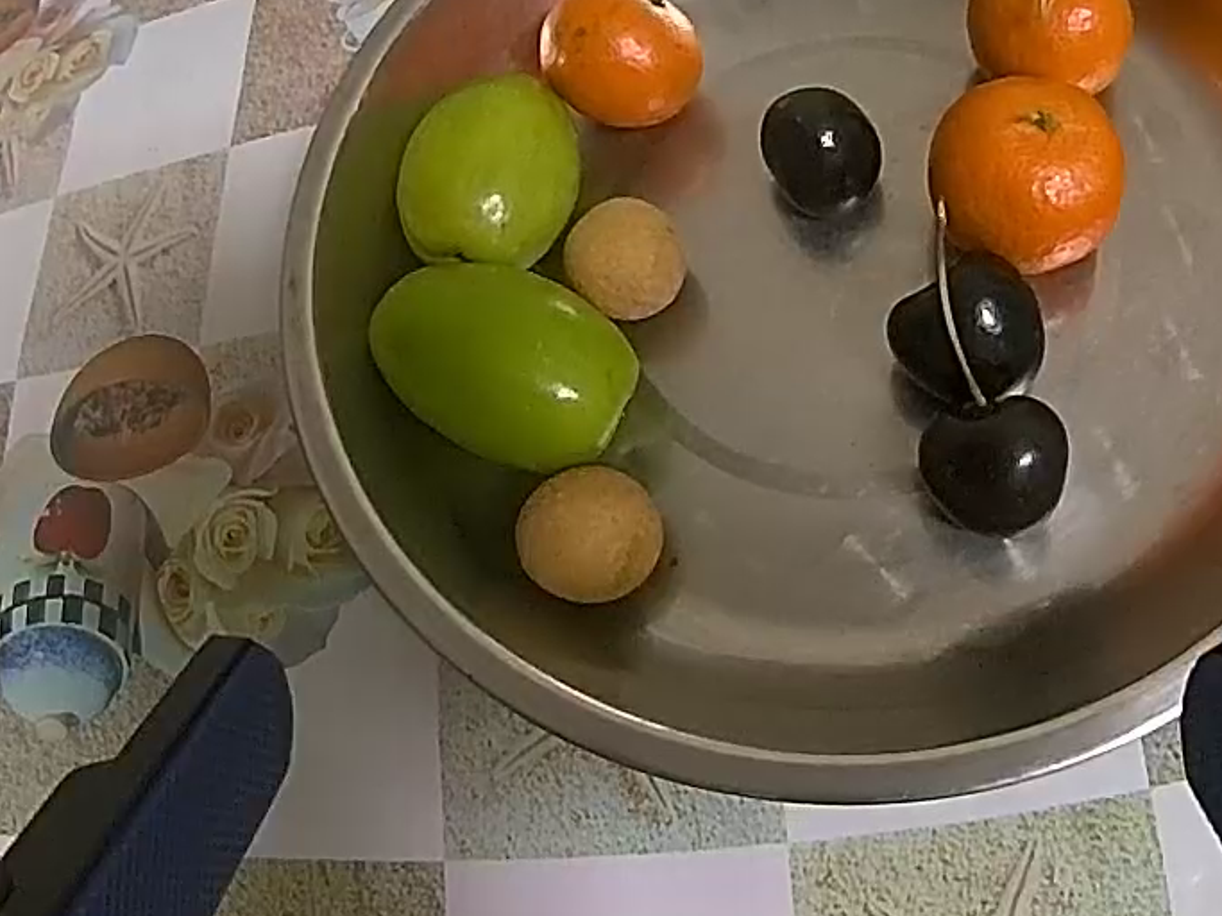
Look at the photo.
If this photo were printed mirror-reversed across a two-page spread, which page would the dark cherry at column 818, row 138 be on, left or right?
left
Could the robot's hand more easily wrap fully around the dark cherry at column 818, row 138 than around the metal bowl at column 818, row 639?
yes
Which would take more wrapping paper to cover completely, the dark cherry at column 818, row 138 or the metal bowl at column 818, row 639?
the metal bowl
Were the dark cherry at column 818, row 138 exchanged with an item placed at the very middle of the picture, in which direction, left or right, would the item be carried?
right
